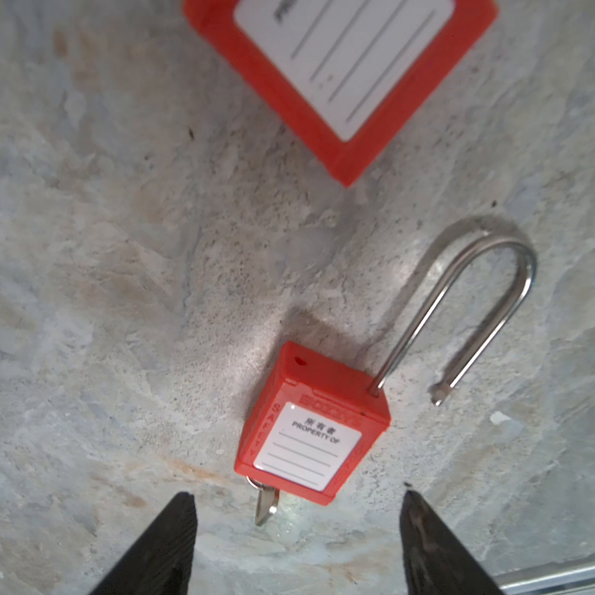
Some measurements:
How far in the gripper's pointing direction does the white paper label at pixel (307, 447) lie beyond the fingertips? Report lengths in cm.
2 cm.
